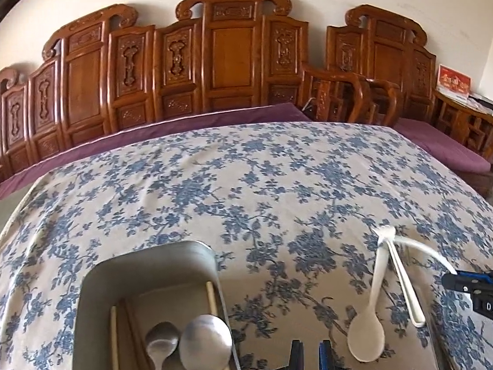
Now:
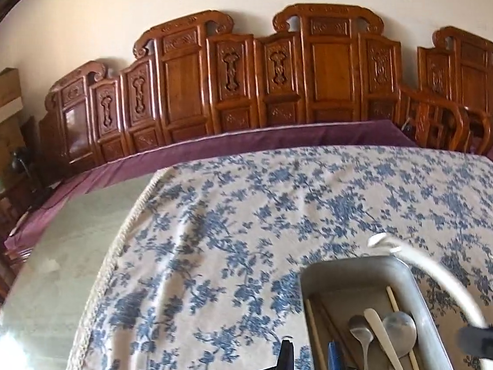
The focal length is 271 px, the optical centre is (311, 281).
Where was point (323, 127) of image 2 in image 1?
[217, 115]
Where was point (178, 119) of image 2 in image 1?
[78, 121]
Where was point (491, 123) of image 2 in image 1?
[398, 95]
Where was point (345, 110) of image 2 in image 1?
[243, 96]
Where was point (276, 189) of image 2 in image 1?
[127, 181]
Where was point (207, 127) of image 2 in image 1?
[104, 127]
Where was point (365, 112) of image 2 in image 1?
[265, 96]
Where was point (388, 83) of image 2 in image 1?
[292, 65]
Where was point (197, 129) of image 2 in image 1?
[96, 130]
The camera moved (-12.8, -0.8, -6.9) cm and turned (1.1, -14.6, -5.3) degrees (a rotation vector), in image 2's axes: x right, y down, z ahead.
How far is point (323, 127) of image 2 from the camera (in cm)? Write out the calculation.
In image 1: (217, 115)
Lens distortion: too large to triangulate
Depth ~ 105.7 cm
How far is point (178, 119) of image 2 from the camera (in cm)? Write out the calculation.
In image 1: (78, 121)
Lens distortion: too large to triangulate
Depth ~ 102.1 cm
